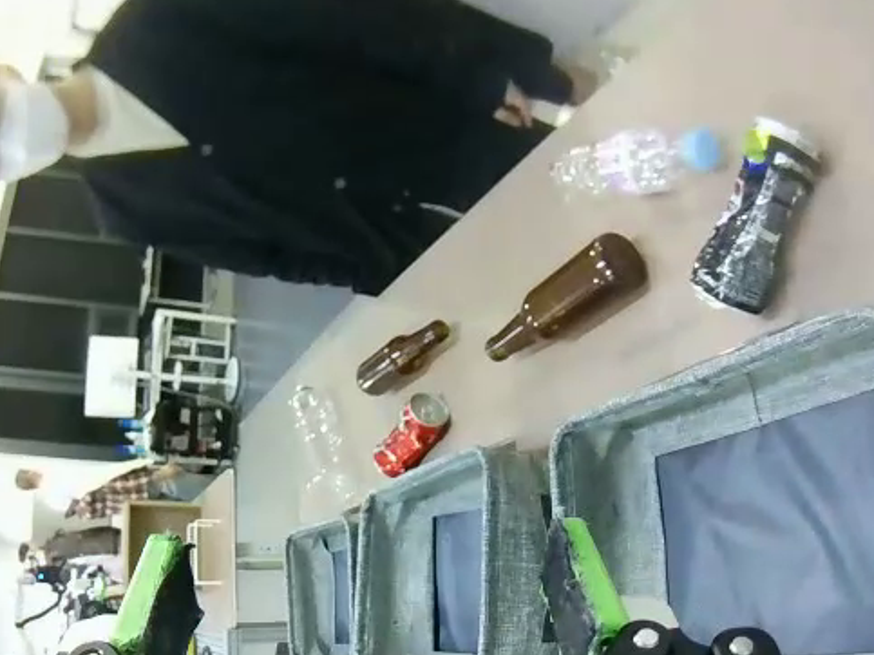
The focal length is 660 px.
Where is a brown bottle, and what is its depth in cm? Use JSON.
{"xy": [590, 284], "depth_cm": 51.0}
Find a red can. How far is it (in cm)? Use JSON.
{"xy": [426, 417], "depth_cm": 78.5}
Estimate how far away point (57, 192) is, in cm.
587.9
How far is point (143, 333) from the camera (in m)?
5.47
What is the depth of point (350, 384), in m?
1.07
